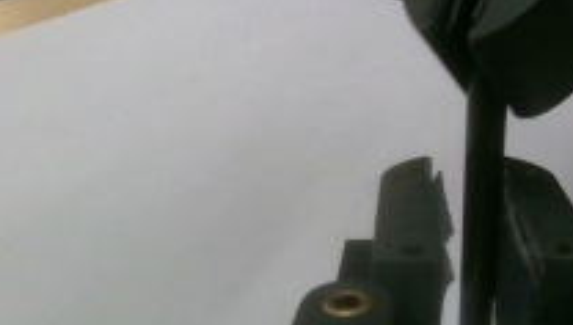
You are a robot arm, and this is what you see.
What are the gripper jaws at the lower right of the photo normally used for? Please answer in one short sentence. They are normally used for grasping and holding objects.
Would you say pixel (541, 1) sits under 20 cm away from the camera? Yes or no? Yes
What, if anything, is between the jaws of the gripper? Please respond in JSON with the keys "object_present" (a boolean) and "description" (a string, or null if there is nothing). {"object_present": true, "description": "a thin, upright black stick with a wider dark part at its top"}
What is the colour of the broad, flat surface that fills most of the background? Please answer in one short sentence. The surface is white to light grey.
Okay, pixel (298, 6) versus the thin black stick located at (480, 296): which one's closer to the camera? thin black stick located at (480, 296)
